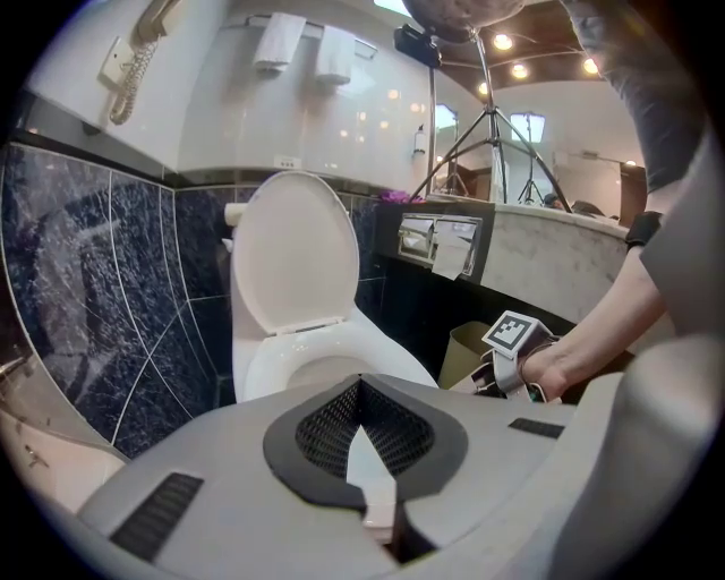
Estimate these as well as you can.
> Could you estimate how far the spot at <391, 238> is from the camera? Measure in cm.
about 70.6 centimetres
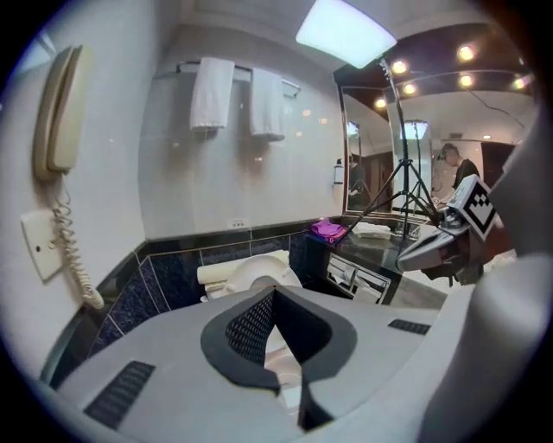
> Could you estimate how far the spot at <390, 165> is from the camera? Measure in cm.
about 74.4 centimetres
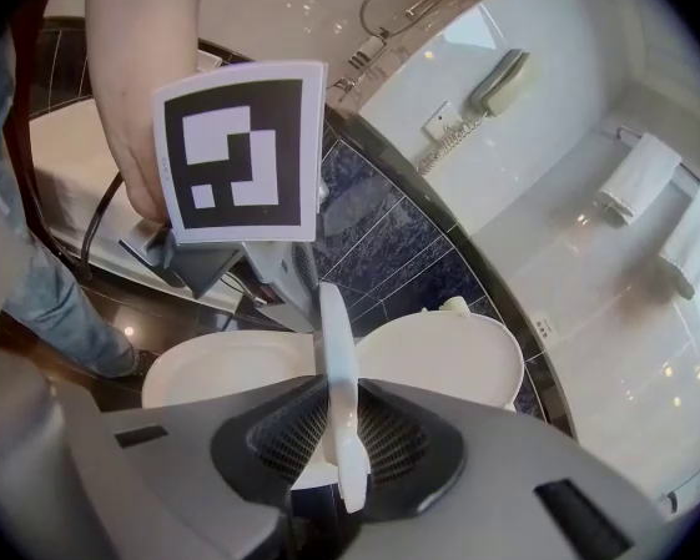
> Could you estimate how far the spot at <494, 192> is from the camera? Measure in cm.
about 50.2 centimetres
